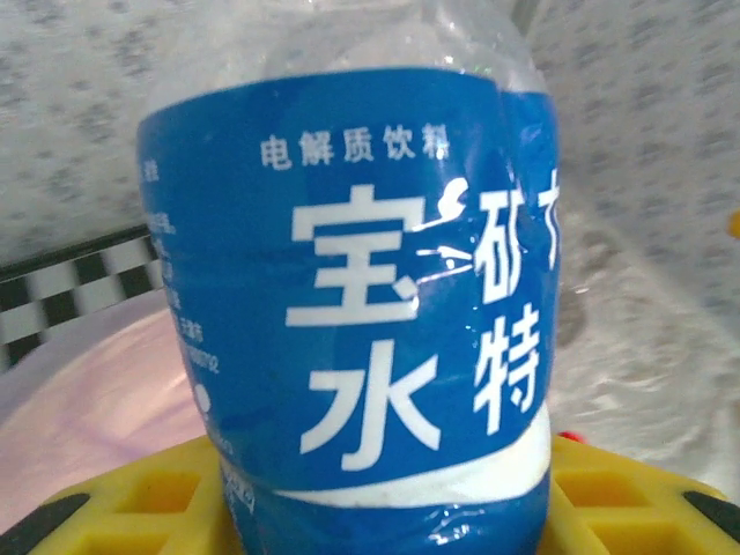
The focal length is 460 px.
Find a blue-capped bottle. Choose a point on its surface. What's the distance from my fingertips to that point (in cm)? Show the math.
Where the fingertips would meet: pixel (382, 448), depth ≈ 9.3 cm
Blue-capped bottle: pixel (348, 156), depth ≈ 5.0 cm
Ahead = object depth - fingertip depth = 5.0 - 9.3 = -4.3 cm
Right of the fingertips ≈ -0.4 cm
Down from the fingertips ≈ -4.9 cm
Distance = sqrt(ahead^2 + right^2 + down^2) = sqrt((-4.3)^2 + (-0.4)^2 + (-4.9)^2) = 6.5 cm
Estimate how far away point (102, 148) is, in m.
0.51
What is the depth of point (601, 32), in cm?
67.6
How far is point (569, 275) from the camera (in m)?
0.67
